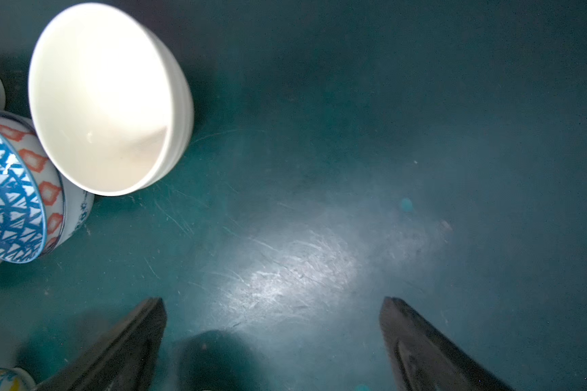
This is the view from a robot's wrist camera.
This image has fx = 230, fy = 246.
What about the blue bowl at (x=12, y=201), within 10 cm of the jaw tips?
no
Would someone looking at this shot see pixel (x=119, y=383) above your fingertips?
No.
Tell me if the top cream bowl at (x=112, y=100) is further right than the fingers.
no
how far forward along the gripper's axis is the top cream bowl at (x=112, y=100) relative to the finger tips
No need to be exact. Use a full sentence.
Looking down the gripper's axis, the fingertips are behind the top cream bowl at (x=112, y=100) by 13 cm.
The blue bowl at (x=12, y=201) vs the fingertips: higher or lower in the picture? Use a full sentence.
In the picture, the blue bowl at (x=12, y=201) appears higher than the fingertips.
